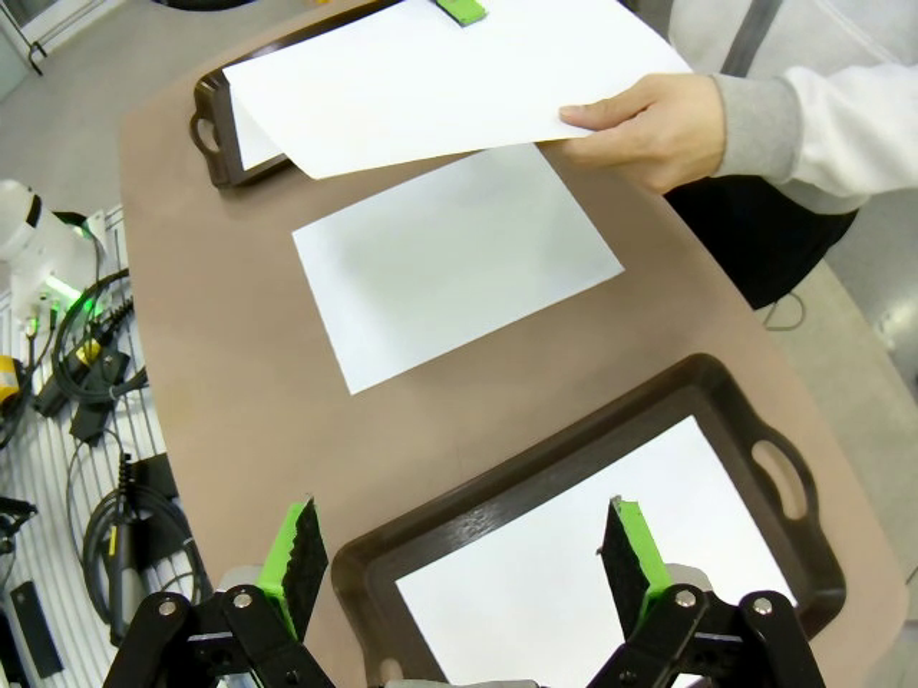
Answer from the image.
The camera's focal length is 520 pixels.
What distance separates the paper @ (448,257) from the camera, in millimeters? I'd estimate 520 mm.
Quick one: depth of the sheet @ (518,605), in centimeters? 39.2 cm.
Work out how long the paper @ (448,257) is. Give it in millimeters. It's about 293 mm long.
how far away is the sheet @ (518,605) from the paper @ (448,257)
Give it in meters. About 0.338 m.
